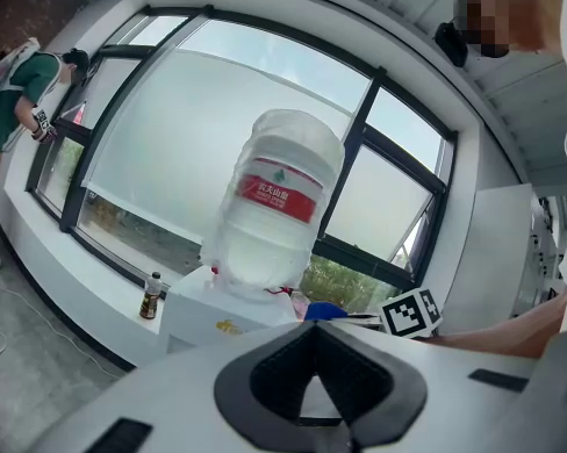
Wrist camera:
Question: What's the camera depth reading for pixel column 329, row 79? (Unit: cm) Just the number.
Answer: 110.3

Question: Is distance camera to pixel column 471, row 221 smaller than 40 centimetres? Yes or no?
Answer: No.

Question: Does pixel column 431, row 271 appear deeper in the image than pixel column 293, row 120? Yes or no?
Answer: Yes.

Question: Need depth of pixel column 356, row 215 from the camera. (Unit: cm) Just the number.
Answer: 116.3

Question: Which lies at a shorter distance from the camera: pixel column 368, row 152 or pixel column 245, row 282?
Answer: pixel column 245, row 282

